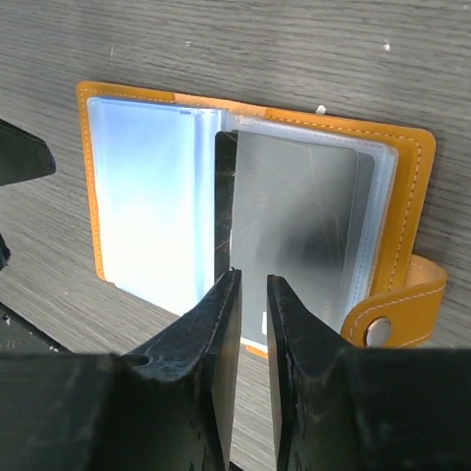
Operator: From the camera's view, compared with the card holder @ (390, 318), is the grey card right or left?
1) right
2) left
Robot: 2) left
Operator: In the image, going from the grey card to the card holder @ (390, 318), is the direction up or down?
1) down
2) up
Robot: 1) down
Operator: Is it true that advancing the gripper 1.1 centimetres would make its fingertips undershoot the grey card?
1) No
2) Yes
Robot: 2) Yes
